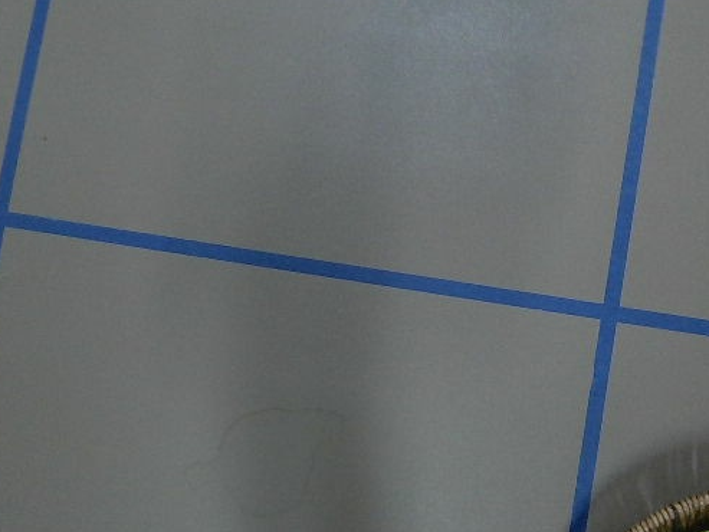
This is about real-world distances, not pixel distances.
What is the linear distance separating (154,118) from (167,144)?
19 millimetres

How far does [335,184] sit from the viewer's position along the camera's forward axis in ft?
1.405

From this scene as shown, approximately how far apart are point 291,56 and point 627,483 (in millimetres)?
344

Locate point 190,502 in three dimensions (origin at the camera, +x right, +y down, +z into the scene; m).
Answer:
(-0.104, 0.151, 0.421)

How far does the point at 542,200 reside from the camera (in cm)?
41.8

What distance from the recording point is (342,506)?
1.358 feet

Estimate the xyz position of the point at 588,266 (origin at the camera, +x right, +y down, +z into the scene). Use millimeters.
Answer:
(147, 0, 413)

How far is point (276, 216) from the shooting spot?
0.430 metres

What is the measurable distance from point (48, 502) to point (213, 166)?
0.242m

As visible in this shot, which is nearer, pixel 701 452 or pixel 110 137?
pixel 701 452

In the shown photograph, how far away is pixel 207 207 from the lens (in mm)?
434

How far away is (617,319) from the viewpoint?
1.344ft

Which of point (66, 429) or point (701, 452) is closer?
point (701, 452)

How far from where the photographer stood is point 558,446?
407mm

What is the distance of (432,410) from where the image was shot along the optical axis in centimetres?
41.4

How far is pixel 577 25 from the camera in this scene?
1.388ft

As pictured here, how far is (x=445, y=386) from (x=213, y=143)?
0.216 metres

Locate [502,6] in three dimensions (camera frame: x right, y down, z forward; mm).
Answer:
(95, -167, 428)

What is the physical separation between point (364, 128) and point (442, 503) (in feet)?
0.796

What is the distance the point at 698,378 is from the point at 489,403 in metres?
0.129
